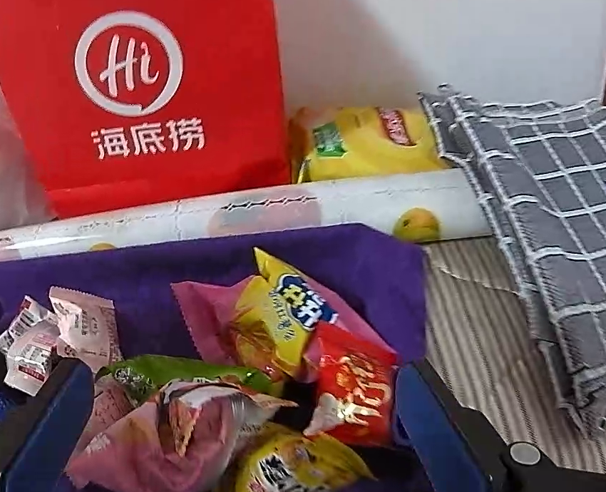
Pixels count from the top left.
> Please identify which of the surface at (x=74, y=43) and the surface at (x=584, y=486) is nearest the camera.
surface at (x=584, y=486)
> Please identify which of the surface at (x=163, y=164) and the surface at (x=351, y=363) is nearest the camera.
surface at (x=351, y=363)
> Please identify which of the surface at (x=81, y=49) and the surface at (x=176, y=406) is nearest the camera.
surface at (x=176, y=406)
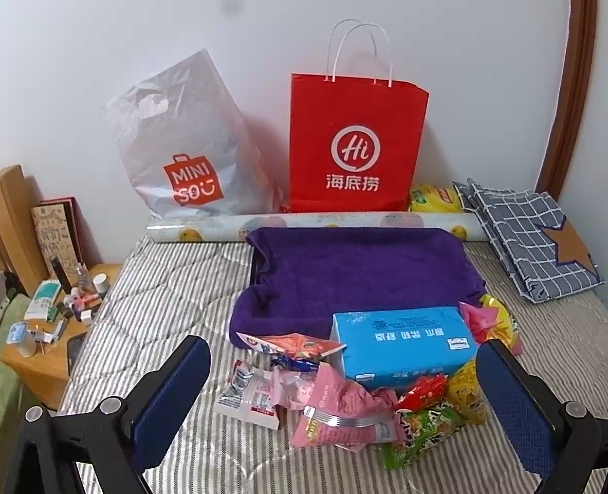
> Please identify which of the surface at (x=288, y=67) and the surface at (x=491, y=472) is nearest the camera.
surface at (x=491, y=472)
> Please identify which of the surface at (x=567, y=359) and the surface at (x=228, y=196) is nearest the camera.
surface at (x=567, y=359)
> Please identify which of the surface at (x=429, y=491) and the surface at (x=299, y=286) is nearest the camera.
surface at (x=429, y=491)
